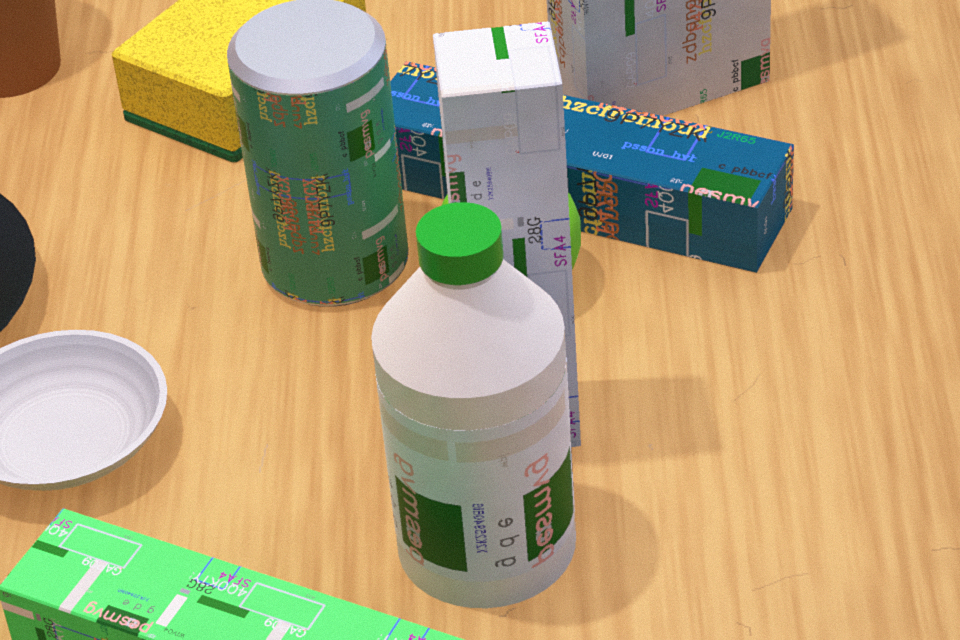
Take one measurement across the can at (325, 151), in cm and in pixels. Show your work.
True size ≈ 6.5 cm
Endpoints: (244, 164), (396, 140)
Size in the image = √((396 − 244)² + (164 − 140)²) = 154 px
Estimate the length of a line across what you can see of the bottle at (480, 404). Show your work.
True size ≈ 6.8 cm
Endpoints: (380, 411), (568, 399)
Size in the image = √((568 − 380)² + (411 − 399)²) = 188 px
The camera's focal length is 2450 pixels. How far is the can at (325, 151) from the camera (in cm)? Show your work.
Depth = focal length × true size ÷ size in the image = 2450 × 6.5 ÷ 154 = 103.4 cm
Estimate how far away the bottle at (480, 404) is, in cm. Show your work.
Depth = focal length × true size ÷ size in the image = 2450 × 6.8 ÷ 188 = 88.6 cm
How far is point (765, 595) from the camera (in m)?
0.928
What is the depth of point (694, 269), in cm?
107.3
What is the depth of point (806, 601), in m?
0.924
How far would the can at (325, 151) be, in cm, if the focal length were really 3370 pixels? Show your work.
Depth = focal length × true size ÷ size in the image = 3370 × 6.5 ÷ 154 = 142.2 cm
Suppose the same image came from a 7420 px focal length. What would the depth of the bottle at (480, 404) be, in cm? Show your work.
Depth = focal length × true size ÷ size in the image = 7420 × 6.8 ÷ 188 = 268.4 cm
